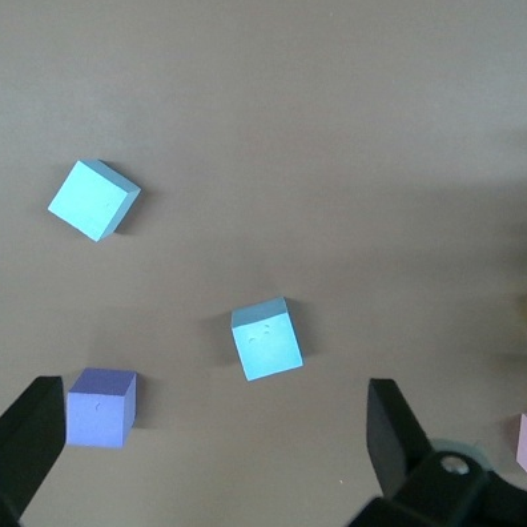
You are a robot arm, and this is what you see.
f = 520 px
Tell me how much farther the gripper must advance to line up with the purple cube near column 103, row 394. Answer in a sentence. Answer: Only counting the approach direction, the purple cube near column 103, row 394 is forward of the fingertip plane by 364 millimeters.
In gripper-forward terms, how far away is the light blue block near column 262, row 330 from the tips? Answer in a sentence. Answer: Only counting the approach direction, the light blue block near column 262, row 330 is forward of the fingertip plane by 357 millimeters.
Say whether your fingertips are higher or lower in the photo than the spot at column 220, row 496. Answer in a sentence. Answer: In the photo, the fingertips appear higher than the spot at column 220, row 496.
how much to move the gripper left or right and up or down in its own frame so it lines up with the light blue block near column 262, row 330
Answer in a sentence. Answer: Aligning the claw with the light blue block near column 262, row 330 in the tool frame takes 25 millimeters right and 89 millimeters down.
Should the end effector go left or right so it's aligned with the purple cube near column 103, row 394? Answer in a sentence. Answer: Relative to the gripper, the purple cube near column 103, row 394 is on the left.
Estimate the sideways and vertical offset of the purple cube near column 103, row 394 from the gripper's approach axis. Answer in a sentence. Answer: The in-plane displacement from the gripper axis to the purple cube near column 103, row 394 amounts to 143 millimeters left and 161 millimeters down.
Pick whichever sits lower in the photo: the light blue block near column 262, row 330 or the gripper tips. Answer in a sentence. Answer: In the photo, the gripper tips appear lower than the light blue block near column 262, row 330.
